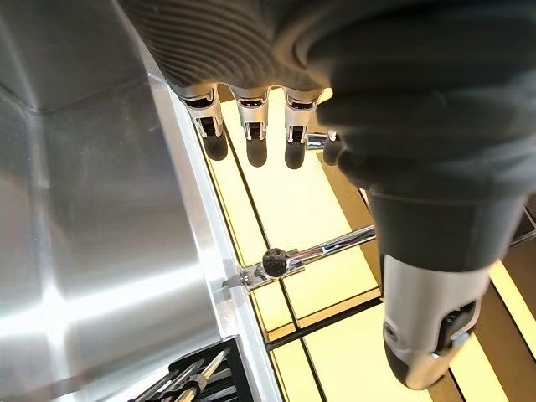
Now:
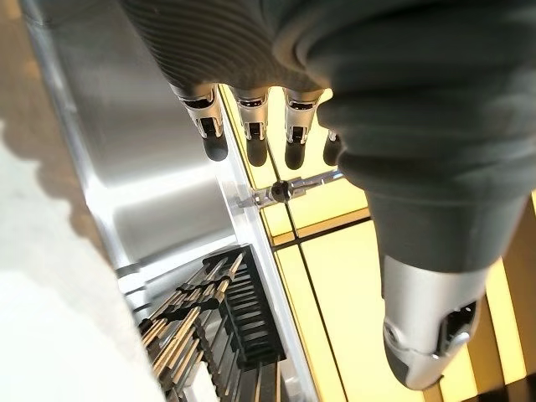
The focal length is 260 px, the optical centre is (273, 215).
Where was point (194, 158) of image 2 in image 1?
[174, 233]
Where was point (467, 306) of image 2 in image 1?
on the gripper
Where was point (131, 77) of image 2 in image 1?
[116, 156]
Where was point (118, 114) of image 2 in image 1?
[95, 190]
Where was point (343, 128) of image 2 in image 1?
on the gripper
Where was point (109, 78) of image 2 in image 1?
[93, 157]
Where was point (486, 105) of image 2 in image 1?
on the gripper
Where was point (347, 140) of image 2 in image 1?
on the gripper
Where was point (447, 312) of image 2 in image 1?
on the gripper
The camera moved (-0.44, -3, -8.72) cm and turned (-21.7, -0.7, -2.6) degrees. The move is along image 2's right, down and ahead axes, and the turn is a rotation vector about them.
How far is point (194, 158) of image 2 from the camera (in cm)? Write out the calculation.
Same point in image 1: (174, 233)
Lens distortion: small
Corrected for the turn = (174, 233) rotated by (21.7, 0.7, 2.6) degrees = (174, 127)
Parallax in y = 127 - 158 = -31 px
Pixels from centre = 127 - 215 = -88 px
Depth = (focal length * move down - pixels from centre * move ahead) / parallax = (260 * (-3) - (-88) * (-8.72)) / (-31) = (-780 - 767.36) / (-31) = -1547.36 / (-31) = 49.9 cm
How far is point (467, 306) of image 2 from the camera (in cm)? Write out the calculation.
Same point in image 1: it moves with the camera, so can't triangulate
Estimated depth: about 6.8 cm
